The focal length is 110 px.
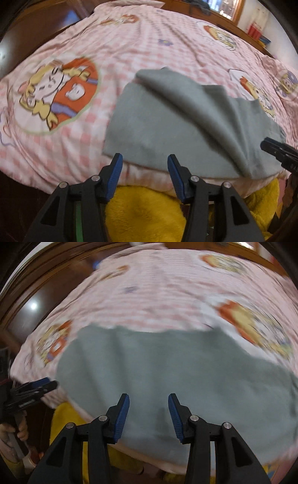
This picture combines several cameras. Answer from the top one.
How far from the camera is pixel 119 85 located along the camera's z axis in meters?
0.200

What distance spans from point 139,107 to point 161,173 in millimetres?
106

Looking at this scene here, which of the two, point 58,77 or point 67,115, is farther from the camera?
point 58,77

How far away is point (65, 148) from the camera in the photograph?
0.479 ft

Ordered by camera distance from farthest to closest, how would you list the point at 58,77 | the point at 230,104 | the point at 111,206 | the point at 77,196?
the point at 58,77 → the point at 230,104 → the point at 111,206 → the point at 77,196

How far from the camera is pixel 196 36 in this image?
0.443 metres

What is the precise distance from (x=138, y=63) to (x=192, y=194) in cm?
26.8

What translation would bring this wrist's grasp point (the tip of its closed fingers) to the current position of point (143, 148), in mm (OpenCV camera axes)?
(-1, -6, 24)

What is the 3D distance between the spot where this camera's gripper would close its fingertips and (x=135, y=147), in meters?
0.027

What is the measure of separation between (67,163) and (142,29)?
21.49 inches

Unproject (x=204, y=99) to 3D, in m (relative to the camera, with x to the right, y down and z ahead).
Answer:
(0.109, -0.050, 0.181)

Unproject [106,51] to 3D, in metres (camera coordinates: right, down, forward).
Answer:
(-0.106, -0.216, 0.260)

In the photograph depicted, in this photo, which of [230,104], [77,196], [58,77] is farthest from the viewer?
[58,77]

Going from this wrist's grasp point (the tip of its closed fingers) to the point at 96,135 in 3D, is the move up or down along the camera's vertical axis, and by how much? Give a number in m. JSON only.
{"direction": "up", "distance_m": 0.023}

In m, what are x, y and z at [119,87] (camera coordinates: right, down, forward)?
(-0.045, -0.072, 0.198)

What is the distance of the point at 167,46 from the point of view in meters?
0.315

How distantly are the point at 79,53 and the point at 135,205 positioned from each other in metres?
0.397

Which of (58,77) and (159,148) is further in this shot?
(58,77)

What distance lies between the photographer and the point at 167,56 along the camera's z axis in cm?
27.7

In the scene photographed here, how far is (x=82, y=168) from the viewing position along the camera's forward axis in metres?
0.150

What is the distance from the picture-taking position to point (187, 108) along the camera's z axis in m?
0.173

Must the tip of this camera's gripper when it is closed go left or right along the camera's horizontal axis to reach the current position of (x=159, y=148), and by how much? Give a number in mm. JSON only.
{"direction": "right", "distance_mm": 21}

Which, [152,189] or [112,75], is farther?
[112,75]

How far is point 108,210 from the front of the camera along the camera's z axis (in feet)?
0.470

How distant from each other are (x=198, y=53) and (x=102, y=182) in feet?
1.571

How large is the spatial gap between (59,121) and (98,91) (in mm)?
93

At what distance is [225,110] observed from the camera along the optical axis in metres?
0.179
